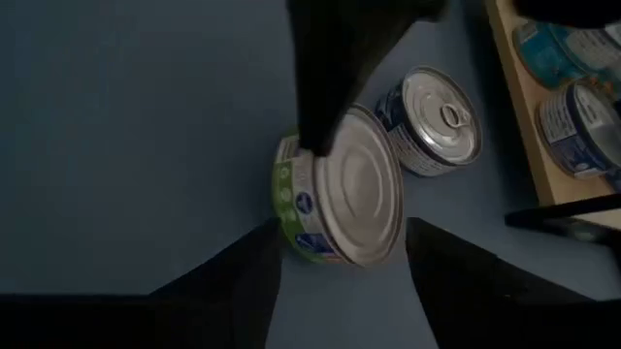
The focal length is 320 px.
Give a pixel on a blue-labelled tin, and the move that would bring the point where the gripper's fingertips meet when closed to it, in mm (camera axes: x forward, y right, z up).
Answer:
(432,121), offset (126, 79, 60)

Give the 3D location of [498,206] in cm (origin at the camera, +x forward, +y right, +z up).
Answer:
(29.1, 17.3, -2.8)

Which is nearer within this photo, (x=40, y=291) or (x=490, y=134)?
(x=40, y=291)

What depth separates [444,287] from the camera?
0.259 ft

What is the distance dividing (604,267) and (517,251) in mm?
158

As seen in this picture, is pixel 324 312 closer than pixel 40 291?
No

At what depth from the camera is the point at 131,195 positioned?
0.15 meters

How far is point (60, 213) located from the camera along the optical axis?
138 mm

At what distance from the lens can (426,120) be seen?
23.2 centimetres

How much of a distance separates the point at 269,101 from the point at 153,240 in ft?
0.36

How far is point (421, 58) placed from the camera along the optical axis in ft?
1.03

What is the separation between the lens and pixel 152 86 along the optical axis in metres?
0.18

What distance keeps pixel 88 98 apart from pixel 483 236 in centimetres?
29.6

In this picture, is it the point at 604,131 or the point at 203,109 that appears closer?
the point at 203,109

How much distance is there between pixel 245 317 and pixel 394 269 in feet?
0.54

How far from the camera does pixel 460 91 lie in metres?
0.27

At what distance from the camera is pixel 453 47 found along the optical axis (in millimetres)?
351

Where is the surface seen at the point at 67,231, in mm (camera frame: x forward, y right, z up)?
(137, -108, -24)
